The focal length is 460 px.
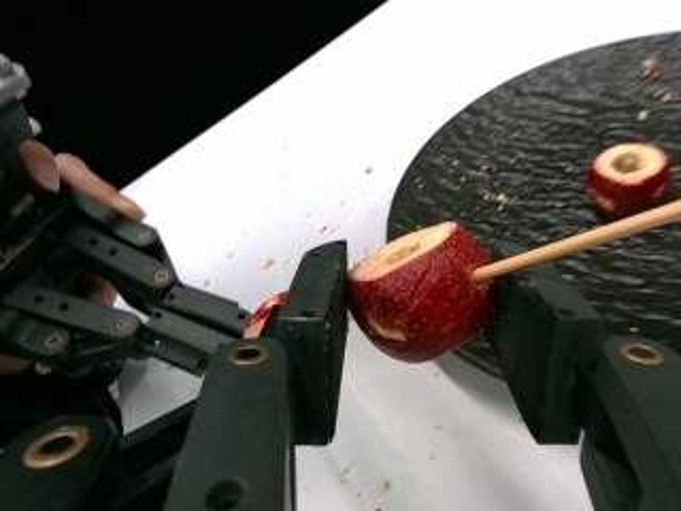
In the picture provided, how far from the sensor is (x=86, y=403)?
9.87 inches

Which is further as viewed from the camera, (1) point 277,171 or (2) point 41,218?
(1) point 277,171

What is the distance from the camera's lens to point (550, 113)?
24.1 cm

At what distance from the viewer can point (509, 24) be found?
1.182ft

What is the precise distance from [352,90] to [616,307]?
32.1 centimetres

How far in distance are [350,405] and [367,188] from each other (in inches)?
5.94

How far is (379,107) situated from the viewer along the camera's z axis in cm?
37.1

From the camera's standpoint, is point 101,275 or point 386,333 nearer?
point 386,333

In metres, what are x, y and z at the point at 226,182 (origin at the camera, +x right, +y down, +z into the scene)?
(-0.098, -0.064, 0.415)

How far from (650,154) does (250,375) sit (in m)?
0.185

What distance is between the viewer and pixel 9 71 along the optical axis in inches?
6.36

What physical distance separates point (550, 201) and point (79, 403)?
0.835 feet

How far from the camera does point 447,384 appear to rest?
185mm

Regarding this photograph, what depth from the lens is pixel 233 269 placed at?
0.318 meters

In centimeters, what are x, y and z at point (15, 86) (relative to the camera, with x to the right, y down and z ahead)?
(-10.6, -5.6, 16.1)

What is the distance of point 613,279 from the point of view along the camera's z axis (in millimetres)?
166

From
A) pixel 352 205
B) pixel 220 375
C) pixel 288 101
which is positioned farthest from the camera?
pixel 288 101

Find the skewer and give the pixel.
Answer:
(658, 213)
